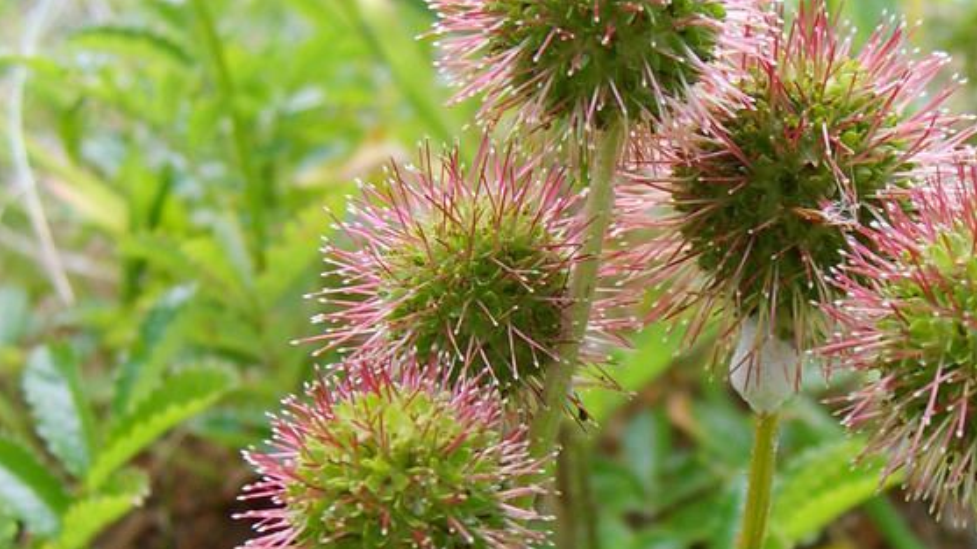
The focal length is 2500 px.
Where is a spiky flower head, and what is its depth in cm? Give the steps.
Location: (793, 174)
Edge pixels: (684, 314), (902, 30)
Span in the image = √((902 - 684)² + (314 - 30)²) = 358 px
Actual span ≈ 2.7 cm
Depth = focal length × actual span / span in the image = 2500 × 2.7 / 358 = 18.9 cm
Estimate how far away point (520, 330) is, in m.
0.187
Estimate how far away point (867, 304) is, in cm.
18.3
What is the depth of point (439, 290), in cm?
18.7
